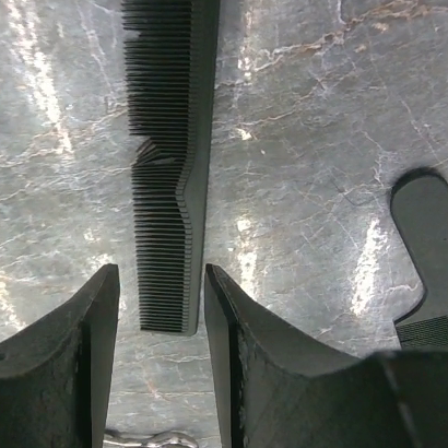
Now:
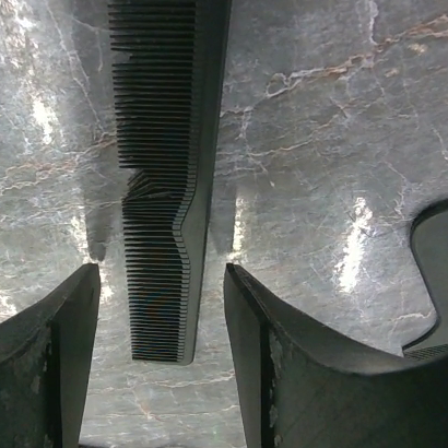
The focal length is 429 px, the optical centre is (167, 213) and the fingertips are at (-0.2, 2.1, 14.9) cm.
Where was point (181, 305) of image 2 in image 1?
[185, 274]
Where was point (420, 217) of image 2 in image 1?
[397, 185]
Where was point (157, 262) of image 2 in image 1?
[163, 227]
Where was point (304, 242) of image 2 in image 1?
[294, 209]
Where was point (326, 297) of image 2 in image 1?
[318, 267]
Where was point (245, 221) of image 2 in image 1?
[240, 188]
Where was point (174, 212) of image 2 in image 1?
[177, 177]
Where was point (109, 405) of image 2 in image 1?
[119, 382]
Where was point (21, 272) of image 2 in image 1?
[41, 237]
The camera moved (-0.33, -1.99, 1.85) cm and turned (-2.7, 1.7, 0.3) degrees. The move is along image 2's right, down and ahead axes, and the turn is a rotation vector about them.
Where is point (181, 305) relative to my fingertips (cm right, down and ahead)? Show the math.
In image 1: (185, 274)
Lens distortion: small
Corrected for the turn = (185, 274) rotated by (2.7, -1.7, -0.3) degrees = (172, 253)
Shift in y = 253 - 305 = -52 px
Pixels from centre = 253 - 213 = 40 px
Depth = (focal length · move down - pixels from centre · move ahead) / shift = (429 · (-1.99) - 40 · 1.85) / (-52) = (-853.71 - 74) / (-52) = -927.71 / (-52) = 17.8 cm
Right of the camera = (x - centre x) · depth / focal length = (181 - 167) · 17.8 / 429 = 0.6 cm
Down from the camera = (y - centre y) · depth / focal length = (305 - 213) · 17.8 / 429 = 3.8 cm
Offset = (right, down, depth) - fingertips = (0.6, 3.8, 17.8) - (-0.2, 2.1, 14.9) = (0.8, 1.7, 2.9) cm
Between the fingers? no
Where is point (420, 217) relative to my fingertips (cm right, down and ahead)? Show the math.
In image 1: (397, 185)
Lens distortion: small
Corrected for the turn = (397, 185) rotated by (2.7, -1.7, -0.3) degrees = (382, 164)
Shift in y = 164 - 217 = -53 px
Pixels from centre = 164 - 213 = -49 px
Depth = (focal length · move down - pixels from centre · move ahead) / shift = (429 · (-1.99) - (-49) · 1.85) / (-53) = (-853.71 - (-90.65)) / (-53) = -763.06 / (-53) = 14.4 cm
Right of the camera = (x - centre x) · depth / focal length = (420 - 167) · 14.4 / 429 = 8.5 cm
Down from the camera = (y - centre y) · depth / focal length = (217 - 213) · 14.4 / 429 = 0.1 cm
Offset = (right, down, depth) - fingertips = (8.5, 0.1, 14.4) - (-0.2, 2.1, 14.9) = (8.7, -2.0, -0.5) cm
Between the fingers? no
